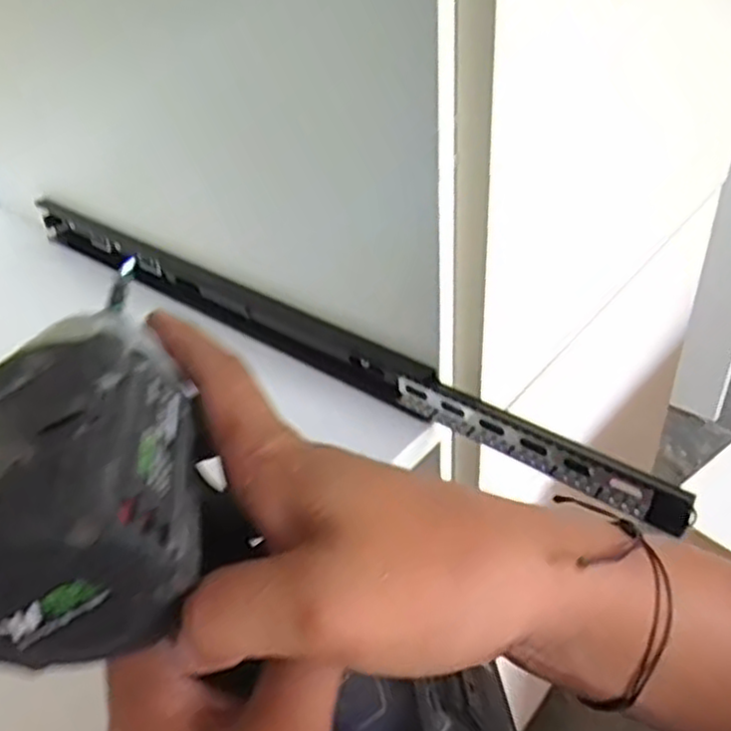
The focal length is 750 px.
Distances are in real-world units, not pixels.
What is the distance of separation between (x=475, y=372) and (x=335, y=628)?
9.98 inches

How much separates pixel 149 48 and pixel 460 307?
0.38 meters

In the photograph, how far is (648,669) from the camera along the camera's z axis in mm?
213

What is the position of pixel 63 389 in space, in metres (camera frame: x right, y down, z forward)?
(-0.082, 0.007, 0.202)

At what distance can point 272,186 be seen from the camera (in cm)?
63.9

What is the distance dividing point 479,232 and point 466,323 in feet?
0.19

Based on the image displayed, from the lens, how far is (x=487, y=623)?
192mm

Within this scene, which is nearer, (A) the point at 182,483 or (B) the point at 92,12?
(A) the point at 182,483

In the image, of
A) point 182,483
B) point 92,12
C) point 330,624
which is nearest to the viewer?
point 330,624

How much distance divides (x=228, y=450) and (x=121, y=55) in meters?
0.51

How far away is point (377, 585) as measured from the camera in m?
0.18

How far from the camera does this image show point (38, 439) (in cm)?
18.6

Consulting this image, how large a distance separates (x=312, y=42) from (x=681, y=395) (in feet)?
3.20

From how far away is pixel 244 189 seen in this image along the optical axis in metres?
0.64

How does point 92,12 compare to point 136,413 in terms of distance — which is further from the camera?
point 92,12

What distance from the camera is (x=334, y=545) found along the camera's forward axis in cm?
18.5

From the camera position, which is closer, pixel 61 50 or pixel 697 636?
pixel 697 636

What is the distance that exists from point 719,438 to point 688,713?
115.4cm

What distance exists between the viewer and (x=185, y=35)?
59.0 centimetres

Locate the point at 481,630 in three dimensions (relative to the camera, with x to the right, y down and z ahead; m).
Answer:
(0.030, 0.068, 0.191)

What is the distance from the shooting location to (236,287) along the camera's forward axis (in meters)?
0.50

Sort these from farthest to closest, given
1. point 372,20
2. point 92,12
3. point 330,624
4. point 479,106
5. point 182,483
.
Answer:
point 92,12
point 372,20
point 479,106
point 182,483
point 330,624

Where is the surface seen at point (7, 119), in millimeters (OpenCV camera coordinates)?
(-309, -213, 645)
